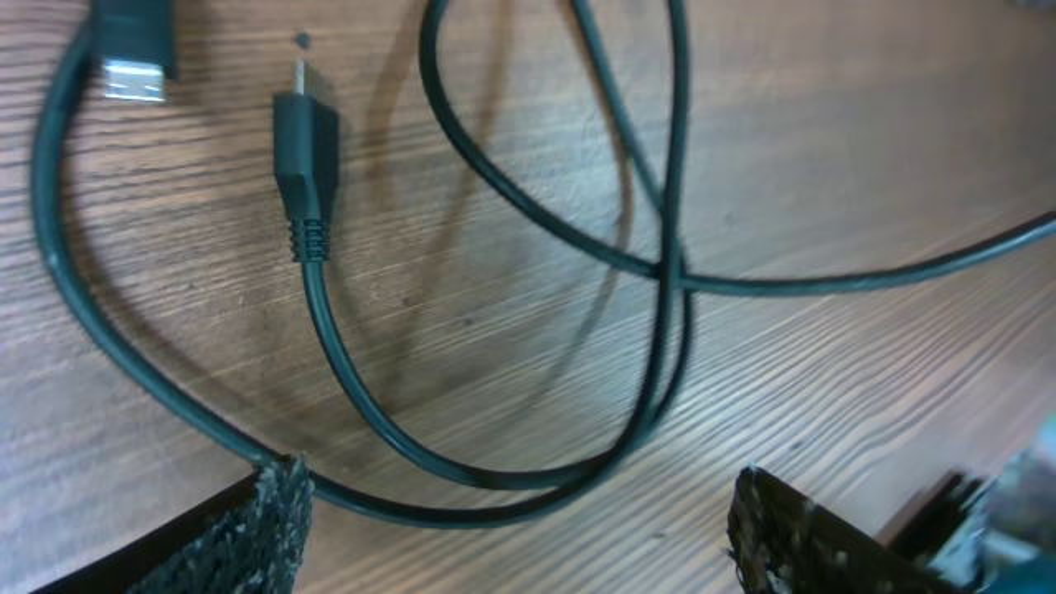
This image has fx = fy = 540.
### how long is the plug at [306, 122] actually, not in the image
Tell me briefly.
5.6 centimeters.

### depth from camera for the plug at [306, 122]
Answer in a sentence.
The depth is 13.6 centimeters.

